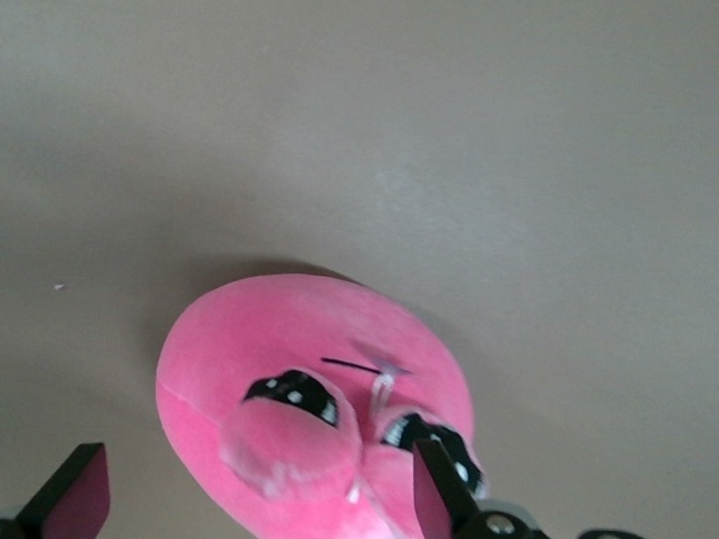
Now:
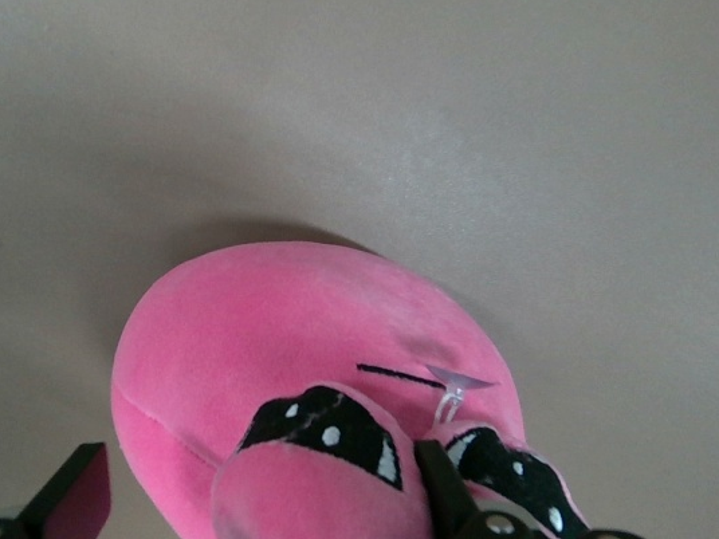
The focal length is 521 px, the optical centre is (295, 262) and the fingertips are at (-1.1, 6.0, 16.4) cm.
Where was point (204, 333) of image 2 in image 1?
[217, 339]
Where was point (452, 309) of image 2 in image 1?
[408, 321]
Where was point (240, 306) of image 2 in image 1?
[242, 320]
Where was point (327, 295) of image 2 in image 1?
[304, 311]
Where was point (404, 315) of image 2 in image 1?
[362, 325]
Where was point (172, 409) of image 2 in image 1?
[195, 392]
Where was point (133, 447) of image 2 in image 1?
[169, 421]
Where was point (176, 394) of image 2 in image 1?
[198, 382]
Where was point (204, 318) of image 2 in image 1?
[218, 329]
